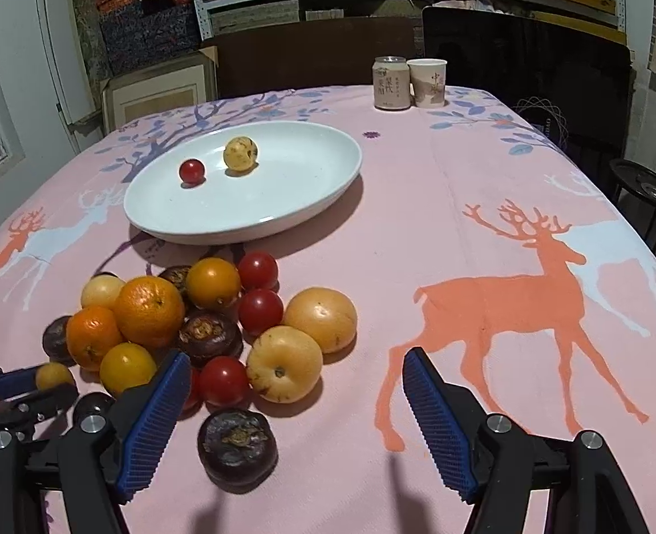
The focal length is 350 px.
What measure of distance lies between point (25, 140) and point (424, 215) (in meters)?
1.602

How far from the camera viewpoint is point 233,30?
1229 mm

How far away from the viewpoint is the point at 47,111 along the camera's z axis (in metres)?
1.078

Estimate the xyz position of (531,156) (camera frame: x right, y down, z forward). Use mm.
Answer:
(262, -138, 379)

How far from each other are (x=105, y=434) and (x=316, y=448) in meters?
0.121

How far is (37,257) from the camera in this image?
31.1 centimetres

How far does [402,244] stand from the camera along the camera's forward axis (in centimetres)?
28.2

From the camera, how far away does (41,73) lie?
3.224 feet

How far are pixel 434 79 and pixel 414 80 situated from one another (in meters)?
0.035

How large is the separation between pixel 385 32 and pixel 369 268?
1290mm

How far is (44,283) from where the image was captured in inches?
10.84

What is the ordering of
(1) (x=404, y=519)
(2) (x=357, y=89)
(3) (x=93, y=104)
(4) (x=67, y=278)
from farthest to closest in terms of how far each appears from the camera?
1. (3) (x=93, y=104)
2. (2) (x=357, y=89)
3. (4) (x=67, y=278)
4. (1) (x=404, y=519)

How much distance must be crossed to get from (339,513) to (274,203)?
0.891 ft

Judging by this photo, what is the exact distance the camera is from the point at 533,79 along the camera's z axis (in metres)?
1.068

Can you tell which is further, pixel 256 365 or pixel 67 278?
pixel 67 278

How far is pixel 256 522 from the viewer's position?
13.1 cm

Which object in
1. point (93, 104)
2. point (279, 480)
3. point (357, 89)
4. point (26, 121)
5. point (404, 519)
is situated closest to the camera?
point (404, 519)

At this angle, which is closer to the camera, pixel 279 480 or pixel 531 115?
pixel 279 480

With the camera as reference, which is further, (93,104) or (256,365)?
(93,104)

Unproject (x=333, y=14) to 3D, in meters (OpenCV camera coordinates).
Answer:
(0.045, -1.029, 1.171)

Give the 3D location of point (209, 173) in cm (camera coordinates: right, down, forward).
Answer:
(-14.2, -11.3, 39.8)

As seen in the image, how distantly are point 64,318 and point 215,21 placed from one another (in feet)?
4.963

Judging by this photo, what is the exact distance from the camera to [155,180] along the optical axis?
0.373 metres
